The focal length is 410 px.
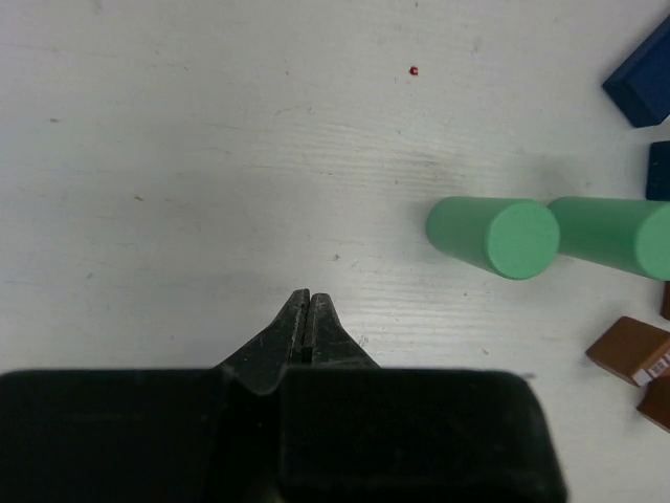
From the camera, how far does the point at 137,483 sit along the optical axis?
2.9cm

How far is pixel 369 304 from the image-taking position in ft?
0.67

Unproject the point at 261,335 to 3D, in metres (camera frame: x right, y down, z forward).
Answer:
(-0.016, 0.020, 0.101)

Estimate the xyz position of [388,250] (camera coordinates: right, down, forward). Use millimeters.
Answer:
(30, -2, 202)

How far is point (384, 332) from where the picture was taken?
0.21 metres

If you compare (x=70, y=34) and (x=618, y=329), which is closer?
(x=70, y=34)

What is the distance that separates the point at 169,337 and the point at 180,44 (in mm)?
134

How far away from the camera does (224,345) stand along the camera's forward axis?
20.1 cm

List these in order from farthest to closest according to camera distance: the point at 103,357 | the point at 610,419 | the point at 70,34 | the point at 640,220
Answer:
the point at 610,419 → the point at 103,357 → the point at 70,34 → the point at 640,220

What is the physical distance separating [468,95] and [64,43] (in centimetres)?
18.0

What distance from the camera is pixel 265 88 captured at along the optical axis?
18.4 centimetres

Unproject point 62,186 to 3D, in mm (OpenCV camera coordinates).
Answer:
(-119, -31, 182)

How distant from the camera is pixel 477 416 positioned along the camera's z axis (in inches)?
1.25

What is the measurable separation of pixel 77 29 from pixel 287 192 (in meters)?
0.11

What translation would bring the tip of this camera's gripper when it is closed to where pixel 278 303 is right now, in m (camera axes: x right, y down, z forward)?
(-0.018, 0.006, 0.051)

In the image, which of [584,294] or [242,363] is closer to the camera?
[242,363]

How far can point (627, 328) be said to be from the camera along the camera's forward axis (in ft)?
0.70

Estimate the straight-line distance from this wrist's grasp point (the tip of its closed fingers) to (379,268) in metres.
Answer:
0.06

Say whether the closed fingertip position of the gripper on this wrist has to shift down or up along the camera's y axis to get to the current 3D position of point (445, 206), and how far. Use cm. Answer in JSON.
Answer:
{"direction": "up", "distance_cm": 3.9}

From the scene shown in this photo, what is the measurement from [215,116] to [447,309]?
146mm

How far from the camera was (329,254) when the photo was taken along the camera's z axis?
0.653 feet

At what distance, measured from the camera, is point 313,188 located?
19.3cm

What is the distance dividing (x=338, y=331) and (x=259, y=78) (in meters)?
0.13

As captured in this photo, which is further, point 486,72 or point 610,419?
point 610,419

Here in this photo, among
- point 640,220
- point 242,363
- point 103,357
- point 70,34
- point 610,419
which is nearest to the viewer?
point 242,363

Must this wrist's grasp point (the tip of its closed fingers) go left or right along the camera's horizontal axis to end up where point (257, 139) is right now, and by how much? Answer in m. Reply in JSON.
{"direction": "left", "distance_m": 0.027}

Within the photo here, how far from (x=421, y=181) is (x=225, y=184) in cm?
9.2
